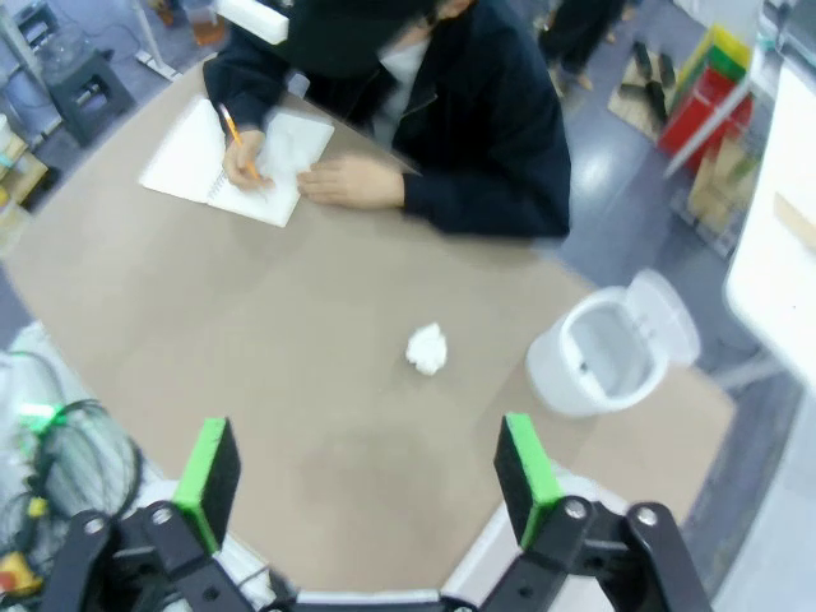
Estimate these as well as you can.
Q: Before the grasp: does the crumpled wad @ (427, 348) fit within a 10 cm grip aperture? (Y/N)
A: Y
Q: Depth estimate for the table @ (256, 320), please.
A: 62.8 cm
